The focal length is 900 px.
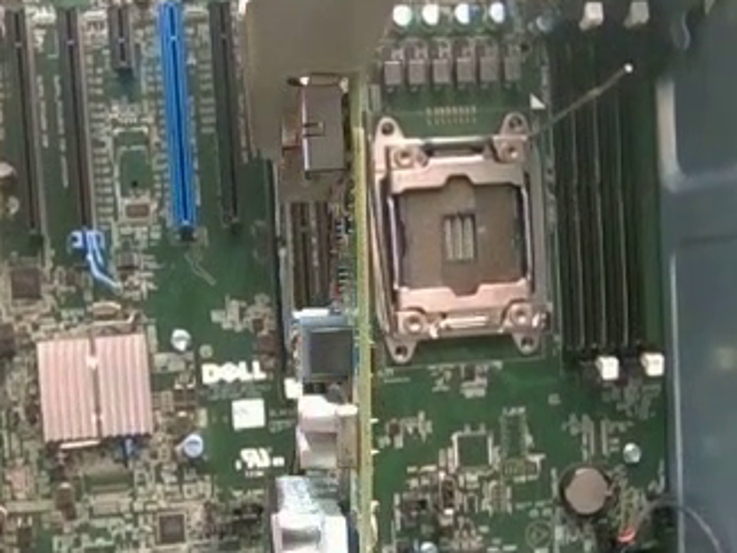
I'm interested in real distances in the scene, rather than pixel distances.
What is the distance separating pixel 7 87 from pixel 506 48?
0.209 metres

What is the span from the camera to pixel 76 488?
35.6cm

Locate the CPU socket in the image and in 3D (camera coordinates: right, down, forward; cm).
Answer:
[460, 244], at (3.8, -1.3, 39.2)

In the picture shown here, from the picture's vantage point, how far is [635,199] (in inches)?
16.13

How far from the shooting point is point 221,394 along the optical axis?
37.1 cm

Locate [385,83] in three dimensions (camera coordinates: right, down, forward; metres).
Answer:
(0.006, -0.080, 0.390)

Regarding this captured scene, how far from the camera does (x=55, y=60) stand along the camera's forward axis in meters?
0.364

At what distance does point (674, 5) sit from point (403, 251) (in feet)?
0.495

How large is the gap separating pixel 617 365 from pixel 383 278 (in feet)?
0.344

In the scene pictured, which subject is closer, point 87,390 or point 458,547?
point 87,390

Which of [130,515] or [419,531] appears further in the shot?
[419,531]

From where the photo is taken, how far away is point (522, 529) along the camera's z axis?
1.294ft

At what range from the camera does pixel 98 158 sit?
36.5 centimetres

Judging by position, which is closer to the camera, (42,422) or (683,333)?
(42,422)

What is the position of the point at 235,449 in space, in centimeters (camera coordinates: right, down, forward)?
(-5.6, 7.3, 37.1)

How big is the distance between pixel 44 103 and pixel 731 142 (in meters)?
0.271

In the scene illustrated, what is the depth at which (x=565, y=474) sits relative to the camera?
15.72 inches

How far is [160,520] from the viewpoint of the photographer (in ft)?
1.187

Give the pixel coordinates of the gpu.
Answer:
[335,504]
